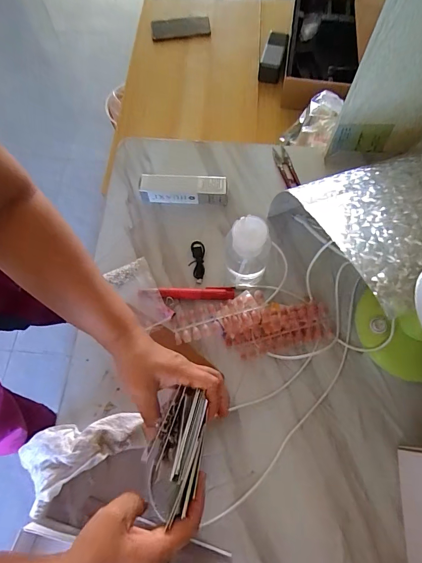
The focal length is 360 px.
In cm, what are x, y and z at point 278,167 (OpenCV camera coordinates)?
(11.7, -19.8, 61.1)

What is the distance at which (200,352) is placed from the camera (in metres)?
0.488

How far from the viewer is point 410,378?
473 mm

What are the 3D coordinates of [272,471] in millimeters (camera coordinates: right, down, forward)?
(75, 232, 444)

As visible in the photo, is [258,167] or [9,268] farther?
[258,167]

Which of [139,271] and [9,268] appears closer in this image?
[9,268]

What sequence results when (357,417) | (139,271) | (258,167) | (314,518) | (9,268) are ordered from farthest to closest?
(258,167) → (139,271) → (357,417) → (314,518) → (9,268)

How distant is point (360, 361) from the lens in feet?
1.593

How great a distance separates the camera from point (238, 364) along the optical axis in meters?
0.484

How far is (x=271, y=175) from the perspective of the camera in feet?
1.993

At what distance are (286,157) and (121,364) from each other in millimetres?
448

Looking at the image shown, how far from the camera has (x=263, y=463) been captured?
1.473 ft

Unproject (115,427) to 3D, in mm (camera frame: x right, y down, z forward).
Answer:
(-118, 180, 447)

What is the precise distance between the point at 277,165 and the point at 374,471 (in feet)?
1.547

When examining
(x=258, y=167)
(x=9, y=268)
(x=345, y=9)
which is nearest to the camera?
(x=9, y=268)

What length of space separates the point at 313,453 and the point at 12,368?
3.670ft

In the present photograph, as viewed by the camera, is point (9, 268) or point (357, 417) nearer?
point (9, 268)

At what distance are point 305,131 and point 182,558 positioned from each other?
30.33 inches

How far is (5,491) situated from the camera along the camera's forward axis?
1132 millimetres

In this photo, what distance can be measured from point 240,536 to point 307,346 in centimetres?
23.7

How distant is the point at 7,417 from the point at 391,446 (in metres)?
0.717

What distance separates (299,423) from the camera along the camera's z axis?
460mm

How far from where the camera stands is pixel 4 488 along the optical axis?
44.60 inches
